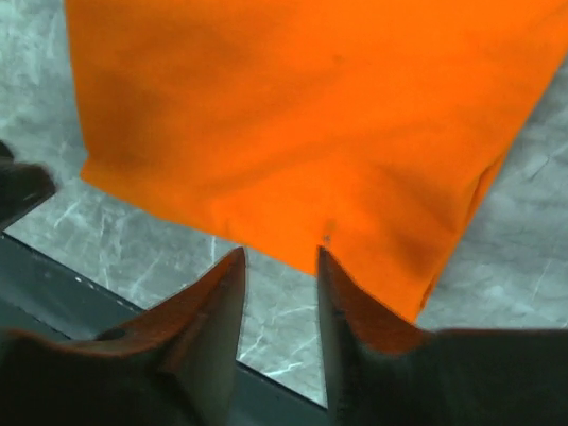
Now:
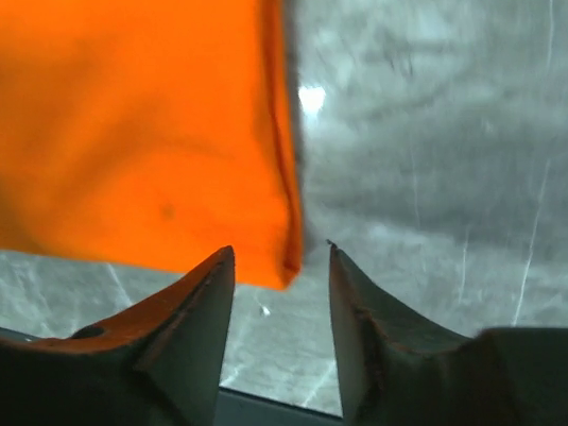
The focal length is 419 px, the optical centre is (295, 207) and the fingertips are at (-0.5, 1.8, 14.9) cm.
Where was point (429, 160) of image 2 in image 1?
out of view
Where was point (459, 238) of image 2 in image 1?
[561, 319]
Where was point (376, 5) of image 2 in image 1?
out of view
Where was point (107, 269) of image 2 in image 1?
[209, 243]
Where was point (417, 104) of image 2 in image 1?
out of view
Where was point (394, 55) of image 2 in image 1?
out of view
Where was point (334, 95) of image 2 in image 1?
[516, 177]
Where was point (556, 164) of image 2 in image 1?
out of view
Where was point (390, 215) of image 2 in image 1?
[511, 282]
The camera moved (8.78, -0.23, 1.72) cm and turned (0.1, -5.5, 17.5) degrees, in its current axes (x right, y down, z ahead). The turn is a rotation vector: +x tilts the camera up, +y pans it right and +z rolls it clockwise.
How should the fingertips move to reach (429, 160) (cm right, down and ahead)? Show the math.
Same point in image 1: out of view, so can't triangulate
Depth by eye ≈ 15.0 cm
Right of the camera = (x - centre x) · depth / focal length = (429 - 295) · 15.0 / 419 = 4.8 cm
Down from the camera = (y - centre y) · depth / focal length = (160 - 207) · 15.0 / 419 = -1.7 cm
Offset = (right, down, depth) - fingertips = (4.8, -1.7, 15.0) - (-0.5, 1.8, 14.9) = (5.3, -3.5, 0.1) cm
Between the fingers? no
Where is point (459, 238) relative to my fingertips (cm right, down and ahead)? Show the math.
Same point in image 1: (561, 319)
Lens distortion: small
Corrected for the turn = (561, 319) rotated by (-0.1, 5.5, -17.5) degrees = (645, 230)
Shift in x = 645 - 459 = 186 px
Pixels from centre = 645 - 295 = 350 px
Depth = (focal length · move right - pixels from centre · move ahead) / shift = (419 · 8.78 - 350 · 1.72) / 186 = (3678.82 - 602) / 186 = 3076.82 / 186 = 16.5 cm
Right of the camera = (x - centre x) · depth / focal length = (459 - 295) · 16.5 / 419 = 6.5 cm
Down from the camera = (y - centre y) · depth / focal length = (238 - 207) · 16.5 / 419 = 1.2 cm
Offset = (right, down, depth) - fingertips = (6.5, 1.2, 16.5) - (-0.5, 1.8, 14.9) = (7.0, -0.6, 1.6) cm
Between the fingers? no
